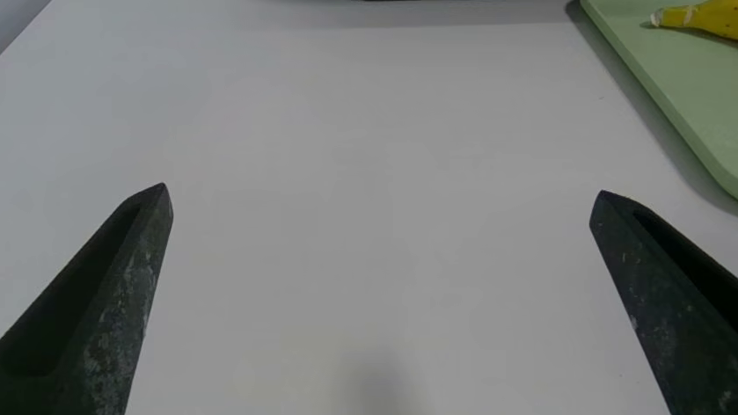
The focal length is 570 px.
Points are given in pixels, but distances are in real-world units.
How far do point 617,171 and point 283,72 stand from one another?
0.21 m

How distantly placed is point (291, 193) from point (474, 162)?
9.5cm

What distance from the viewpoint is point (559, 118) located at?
328 mm

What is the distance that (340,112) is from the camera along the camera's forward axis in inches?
13.10

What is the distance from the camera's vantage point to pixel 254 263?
0.24m

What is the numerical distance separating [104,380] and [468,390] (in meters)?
0.14

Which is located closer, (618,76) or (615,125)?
(615,125)

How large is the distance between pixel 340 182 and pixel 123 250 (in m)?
0.19

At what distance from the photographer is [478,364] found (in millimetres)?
205

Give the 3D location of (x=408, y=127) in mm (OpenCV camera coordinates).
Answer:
(21, -45, 320)

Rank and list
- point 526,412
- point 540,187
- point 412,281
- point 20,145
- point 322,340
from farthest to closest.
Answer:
point 20,145 > point 540,187 > point 412,281 > point 322,340 > point 526,412

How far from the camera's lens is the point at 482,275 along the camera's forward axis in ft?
0.78

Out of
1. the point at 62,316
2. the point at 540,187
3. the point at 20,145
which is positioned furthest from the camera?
the point at 20,145

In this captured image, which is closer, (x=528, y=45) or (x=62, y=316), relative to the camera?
(x=62, y=316)

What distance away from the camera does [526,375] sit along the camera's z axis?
0.665 feet

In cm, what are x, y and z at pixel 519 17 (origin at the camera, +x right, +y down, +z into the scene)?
(11.1, -14.2, 43.1)

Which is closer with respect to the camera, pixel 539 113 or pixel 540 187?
pixel 540 187

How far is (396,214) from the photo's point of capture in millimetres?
265

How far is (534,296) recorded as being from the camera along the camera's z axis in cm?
23.0

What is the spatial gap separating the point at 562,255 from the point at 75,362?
0.696ft

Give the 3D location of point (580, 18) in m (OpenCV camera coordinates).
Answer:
(0.154, -0.138, 0.427)

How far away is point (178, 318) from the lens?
0.22 metres

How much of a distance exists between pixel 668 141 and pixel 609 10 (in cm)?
16.8
